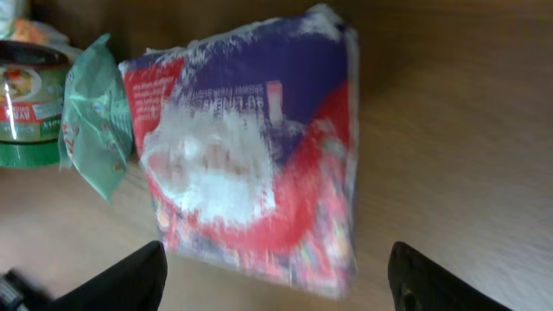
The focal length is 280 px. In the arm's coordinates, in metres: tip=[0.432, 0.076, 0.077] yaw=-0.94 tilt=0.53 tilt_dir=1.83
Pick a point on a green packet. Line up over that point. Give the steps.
Green packet: at (95, 141)
Spot straight below the gripper: (309, 219)
Error right in the picture ≈ -0.187 m
Error up in the picture ≈ 0.013 m
Picture right, in the arm's axes = (cos(yaw), sin(yaw)) = (cos(-0.94), sin(-0.94)) = (0.590, -0.808)
Picture up, in the arm's axes = (-sin(yaw), cos(yaw)) = (0.808, 0.590)
Move = error right * picture right + error up * picture up = -0.187 * (0.590, -0.808) + 0.013 * (0.808, 0.590) = (-0.100, 0.159) m
Target = tip + move = (0.432, 0.076) + (-0.100, 0.159) = (0.332, 0.235) m
Length of the move = sqrt((-0.100)^2 + 0.159^2) = 0.188 m
Lined up before moving (within 0.02 m)? 0.188 >= 0.02, so no
